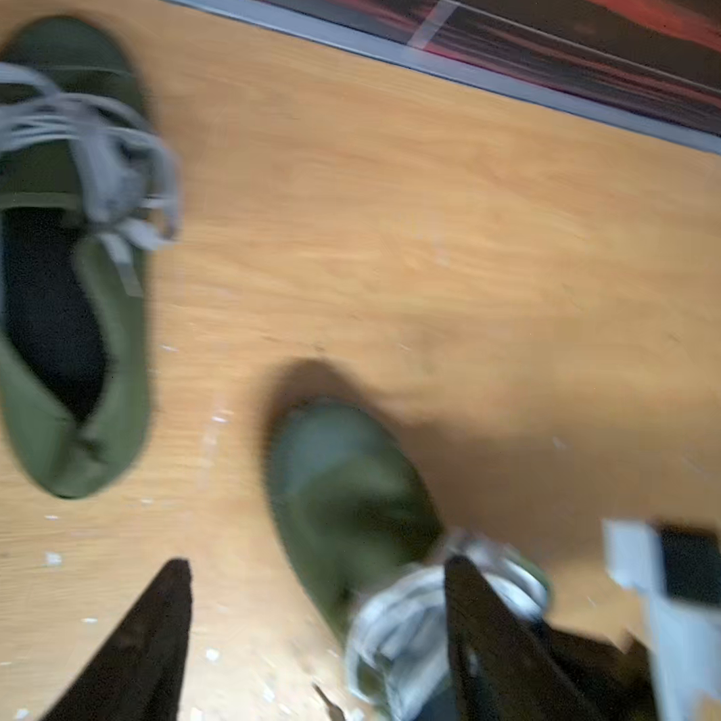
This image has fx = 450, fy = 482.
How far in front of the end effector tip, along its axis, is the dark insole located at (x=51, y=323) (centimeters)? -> 13.5 centimeters
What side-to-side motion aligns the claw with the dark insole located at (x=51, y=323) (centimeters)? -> Left by 12.4 centimeters
